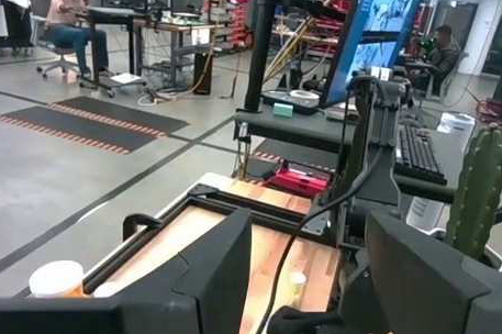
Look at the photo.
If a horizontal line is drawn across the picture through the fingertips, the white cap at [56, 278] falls below it.
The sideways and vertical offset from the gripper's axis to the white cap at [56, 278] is 22.6 cm left and 16.8 cm down.
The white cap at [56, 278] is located 33.8 cm from the end effector's fingertips.
